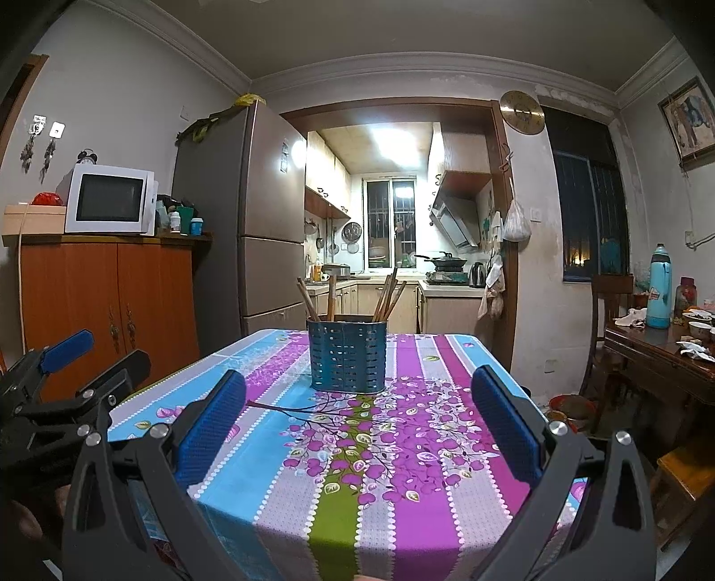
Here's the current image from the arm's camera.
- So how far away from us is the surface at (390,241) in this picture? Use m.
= 3.9
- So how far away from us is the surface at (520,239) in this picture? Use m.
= 1.4
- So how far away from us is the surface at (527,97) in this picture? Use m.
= 1.3
